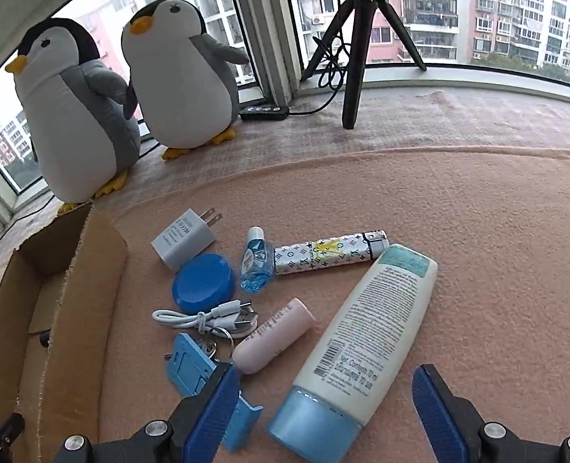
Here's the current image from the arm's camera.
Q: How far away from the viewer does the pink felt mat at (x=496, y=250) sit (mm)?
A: ~188 mm
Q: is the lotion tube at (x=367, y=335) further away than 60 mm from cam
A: yes
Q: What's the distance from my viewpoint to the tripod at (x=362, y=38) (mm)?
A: ~282 mm
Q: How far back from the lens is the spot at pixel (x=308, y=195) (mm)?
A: ~268 mm
